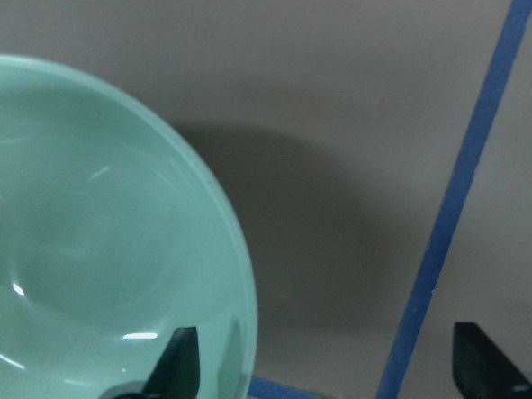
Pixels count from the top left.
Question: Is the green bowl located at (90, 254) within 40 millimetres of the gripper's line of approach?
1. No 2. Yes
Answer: 1

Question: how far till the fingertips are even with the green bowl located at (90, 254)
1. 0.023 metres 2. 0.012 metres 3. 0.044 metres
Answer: 1

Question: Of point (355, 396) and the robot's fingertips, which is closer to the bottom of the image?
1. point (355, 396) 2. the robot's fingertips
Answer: 1

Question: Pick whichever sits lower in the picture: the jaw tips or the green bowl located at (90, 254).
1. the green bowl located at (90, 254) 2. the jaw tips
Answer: 2

